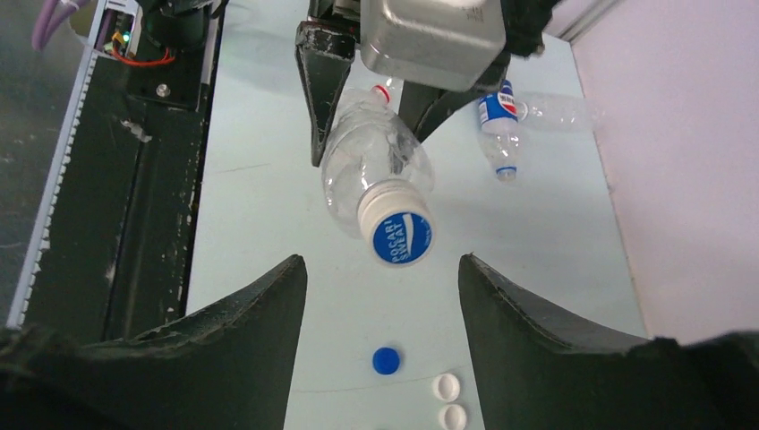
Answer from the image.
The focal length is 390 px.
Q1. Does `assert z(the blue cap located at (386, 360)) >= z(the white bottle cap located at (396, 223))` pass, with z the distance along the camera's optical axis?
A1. yes

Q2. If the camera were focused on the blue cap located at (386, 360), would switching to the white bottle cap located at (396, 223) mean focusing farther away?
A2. no

